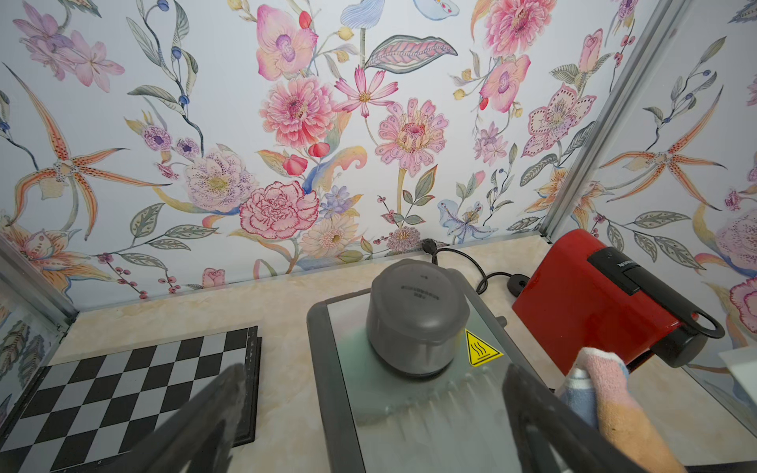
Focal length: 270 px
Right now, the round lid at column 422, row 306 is 0.096 m from the gripper tips.
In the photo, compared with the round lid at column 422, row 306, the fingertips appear lower.
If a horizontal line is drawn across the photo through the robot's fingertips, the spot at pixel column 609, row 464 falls below it.
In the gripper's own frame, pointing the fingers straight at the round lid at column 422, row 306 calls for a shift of 0.033 m to the right and 0.040 m down.
